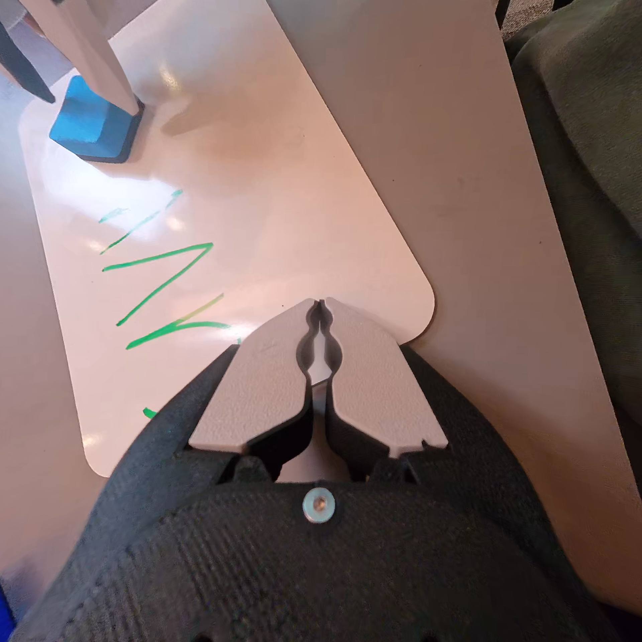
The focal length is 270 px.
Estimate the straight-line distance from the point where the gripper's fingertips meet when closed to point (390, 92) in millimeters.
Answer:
132

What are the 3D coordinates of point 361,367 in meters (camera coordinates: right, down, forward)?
(0.013, 0.015, 0.087)

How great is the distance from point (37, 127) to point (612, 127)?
38.8cm

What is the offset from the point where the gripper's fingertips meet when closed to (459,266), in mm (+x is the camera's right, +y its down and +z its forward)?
(70, -19, -9)

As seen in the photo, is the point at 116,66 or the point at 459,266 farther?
the point at 116,66

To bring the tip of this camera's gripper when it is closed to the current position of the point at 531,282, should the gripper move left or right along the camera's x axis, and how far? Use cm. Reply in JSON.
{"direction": "right", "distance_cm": 10.0}

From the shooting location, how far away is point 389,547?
4.5cm

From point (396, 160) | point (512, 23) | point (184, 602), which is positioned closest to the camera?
point (184, 602)

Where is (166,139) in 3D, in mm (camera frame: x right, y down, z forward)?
(-111, -130, 193)

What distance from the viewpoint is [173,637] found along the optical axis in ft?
0.119

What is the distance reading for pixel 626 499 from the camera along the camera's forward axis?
108 mm

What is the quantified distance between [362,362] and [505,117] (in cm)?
15.4

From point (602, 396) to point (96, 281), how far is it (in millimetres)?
293

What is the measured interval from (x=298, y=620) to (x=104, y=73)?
0.248 meters

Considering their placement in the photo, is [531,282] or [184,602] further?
[531,282]

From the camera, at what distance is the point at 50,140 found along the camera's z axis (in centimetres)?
22.3

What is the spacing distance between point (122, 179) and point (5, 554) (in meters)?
0.264

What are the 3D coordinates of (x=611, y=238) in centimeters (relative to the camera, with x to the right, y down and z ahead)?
(12.7, -3.6, 11.8)

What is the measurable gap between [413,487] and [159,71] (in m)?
0.303

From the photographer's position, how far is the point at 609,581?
0.105m

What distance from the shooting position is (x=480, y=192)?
13.8 centimetres

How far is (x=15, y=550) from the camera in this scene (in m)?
0.175

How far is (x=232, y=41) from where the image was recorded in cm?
19.1

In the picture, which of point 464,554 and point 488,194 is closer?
point 464,554

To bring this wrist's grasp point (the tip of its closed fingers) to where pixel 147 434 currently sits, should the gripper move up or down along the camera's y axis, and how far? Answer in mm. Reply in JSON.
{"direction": "down", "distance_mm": 37}

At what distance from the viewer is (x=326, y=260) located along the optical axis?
15.2cm

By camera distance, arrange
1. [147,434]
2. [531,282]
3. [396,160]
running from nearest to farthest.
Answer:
[147,434] → [531,282] → [396,160]
